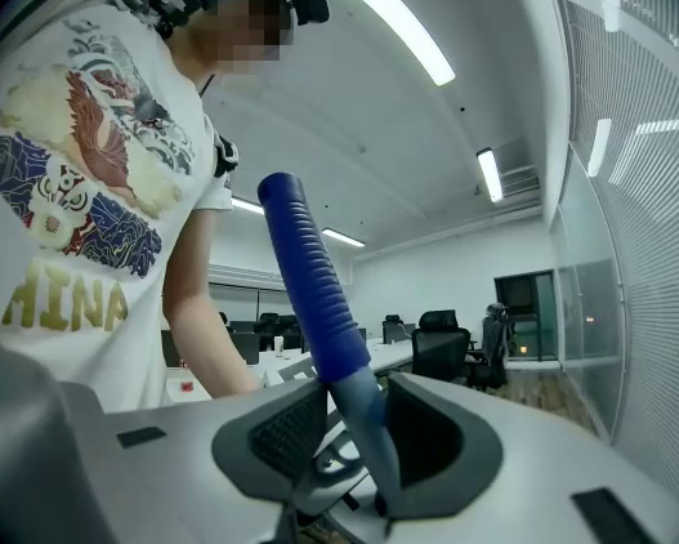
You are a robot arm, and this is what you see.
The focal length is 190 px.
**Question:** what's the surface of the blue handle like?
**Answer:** it has raised ridges running around it for much of its length.

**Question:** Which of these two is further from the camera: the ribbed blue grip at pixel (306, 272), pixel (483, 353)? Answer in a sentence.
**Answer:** My answer is pixel (483, 353).

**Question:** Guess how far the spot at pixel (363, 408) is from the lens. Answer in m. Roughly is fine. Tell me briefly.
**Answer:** Maybe 0.1 m.

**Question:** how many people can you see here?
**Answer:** just one

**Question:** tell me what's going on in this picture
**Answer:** a gripper's dark jaws are around a tool with a blue handle and a grey shaft, with someone in a printed white t-shirt standing beside it in an office with desks and black chairs.

